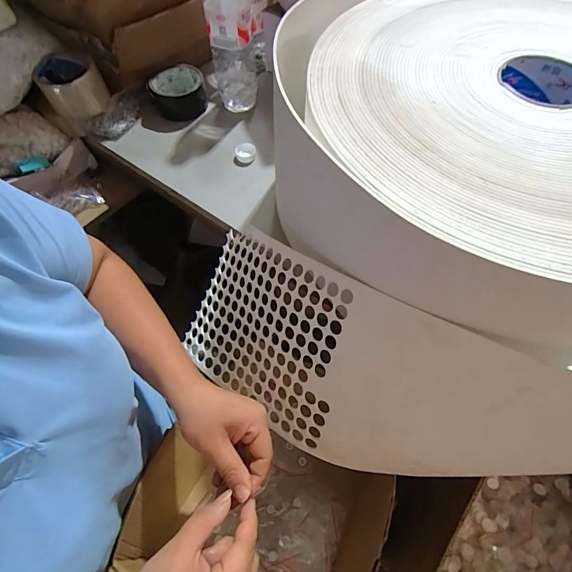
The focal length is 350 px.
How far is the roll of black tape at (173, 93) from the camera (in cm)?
61.8
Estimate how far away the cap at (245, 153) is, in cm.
54.7
